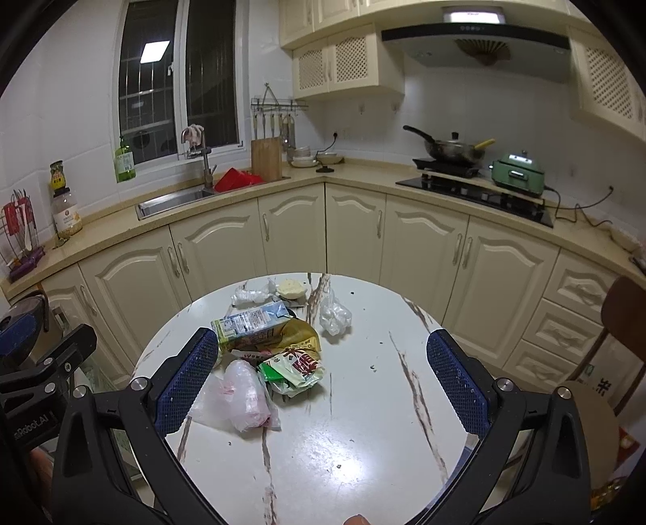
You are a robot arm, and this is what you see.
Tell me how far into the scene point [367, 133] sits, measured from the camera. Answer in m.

approximately 1.600 m

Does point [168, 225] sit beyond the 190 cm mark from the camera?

no

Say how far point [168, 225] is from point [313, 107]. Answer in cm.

approximately 149.8 cm

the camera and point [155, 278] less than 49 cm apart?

no

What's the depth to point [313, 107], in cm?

approximately 172.3 cm

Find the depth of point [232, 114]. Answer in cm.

approximately 146.9 cm

